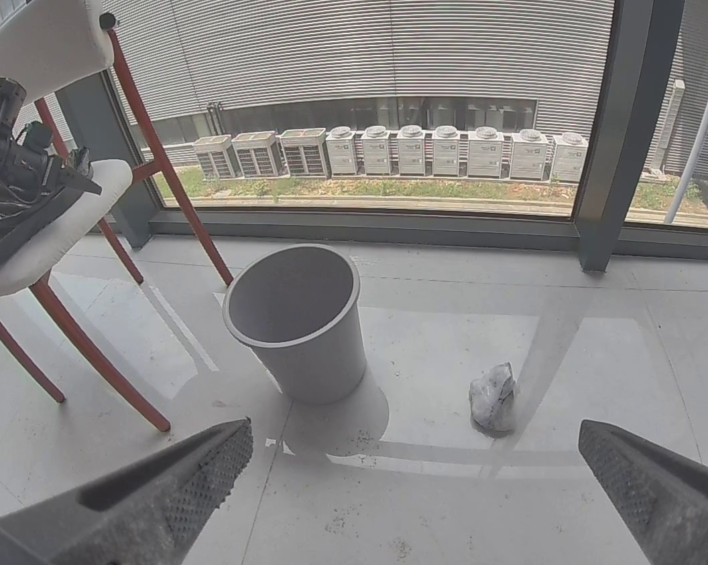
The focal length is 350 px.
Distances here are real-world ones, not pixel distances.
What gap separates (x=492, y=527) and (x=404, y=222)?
29.66 inches

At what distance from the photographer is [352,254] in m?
0.98

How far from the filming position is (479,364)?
669 millimetres

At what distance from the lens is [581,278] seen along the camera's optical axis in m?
0.77

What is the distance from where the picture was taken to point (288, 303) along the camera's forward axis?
705 millimetres

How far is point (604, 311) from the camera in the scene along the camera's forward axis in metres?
0.69

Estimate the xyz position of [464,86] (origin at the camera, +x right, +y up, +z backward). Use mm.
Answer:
(246, 456, -706)

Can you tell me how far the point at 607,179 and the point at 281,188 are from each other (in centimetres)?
89.7

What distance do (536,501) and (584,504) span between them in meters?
0.08

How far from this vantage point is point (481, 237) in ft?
2.92

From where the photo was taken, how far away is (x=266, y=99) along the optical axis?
2.808 ft

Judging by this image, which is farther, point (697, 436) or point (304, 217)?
point (304, 217)

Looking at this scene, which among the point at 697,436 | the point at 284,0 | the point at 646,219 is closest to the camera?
the point at 697,436

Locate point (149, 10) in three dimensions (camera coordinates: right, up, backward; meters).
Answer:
(-0.596, 0.718, -0.736)

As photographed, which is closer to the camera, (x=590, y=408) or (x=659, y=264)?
(x=590, y=408)

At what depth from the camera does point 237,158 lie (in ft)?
3.31

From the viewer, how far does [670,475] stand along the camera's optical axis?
4.9 centimetres

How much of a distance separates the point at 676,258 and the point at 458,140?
29.08 inches

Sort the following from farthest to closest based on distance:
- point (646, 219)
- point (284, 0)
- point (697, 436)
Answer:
point (646, 219) → point (284, 0) → point (697, 436)

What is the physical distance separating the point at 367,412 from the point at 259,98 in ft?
2.67

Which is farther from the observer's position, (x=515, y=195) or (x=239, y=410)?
(x=515, y=195)

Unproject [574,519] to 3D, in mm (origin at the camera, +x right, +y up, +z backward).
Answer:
(334, -392, -426)

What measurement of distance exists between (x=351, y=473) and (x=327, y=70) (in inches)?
34.06
